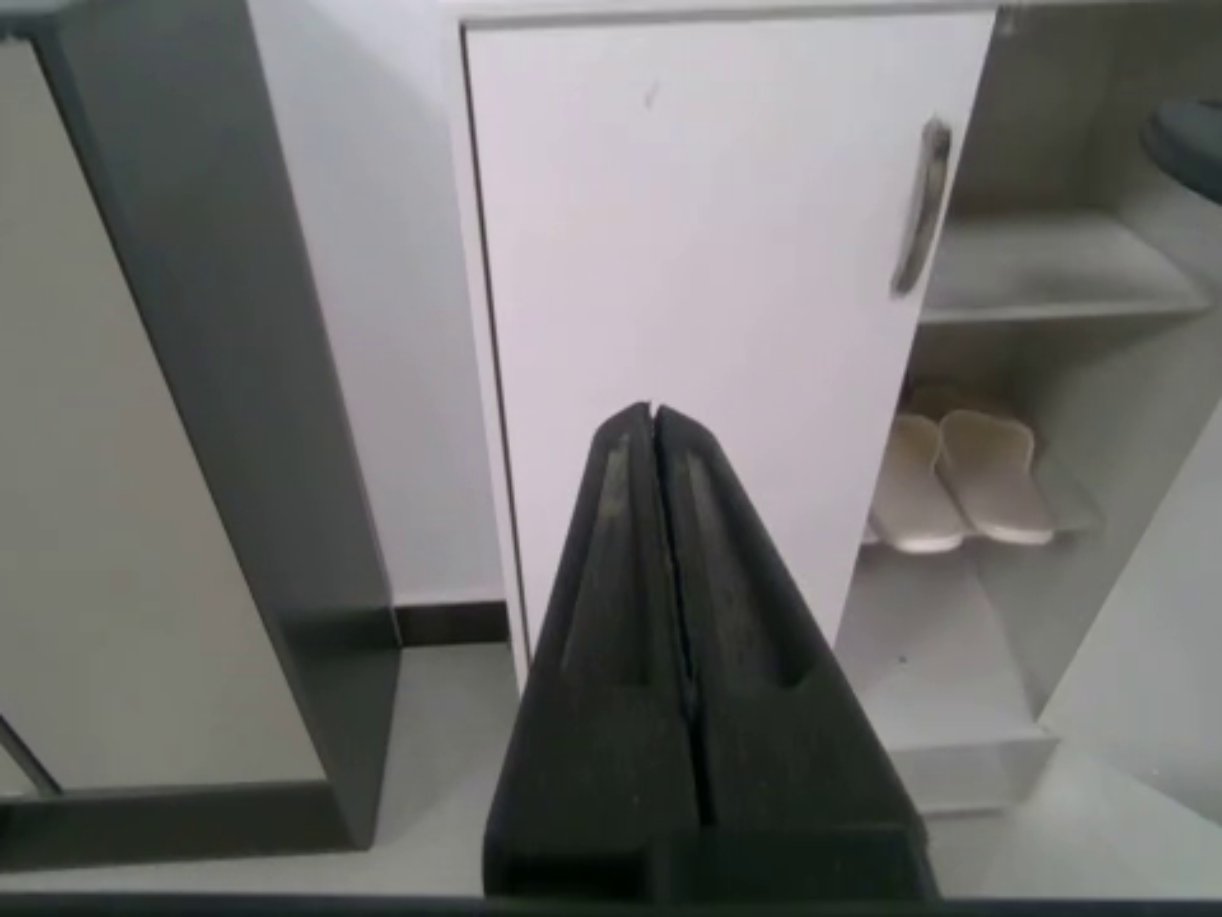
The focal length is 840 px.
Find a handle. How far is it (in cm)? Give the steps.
Location: (935, 136)
Opposite edges: (908, 293), (942, 123)
Apparent size = sqrt((942 - 908)^2 + (293 - 123)^2) = 173 px
Actual size: about 9.8 cm
Depth = focal length * actual size / apparent size = 840 * 9.8 / 173 = 47.6 cm
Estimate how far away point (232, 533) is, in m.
0.606
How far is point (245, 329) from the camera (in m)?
0.631
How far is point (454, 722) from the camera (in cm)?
104.3
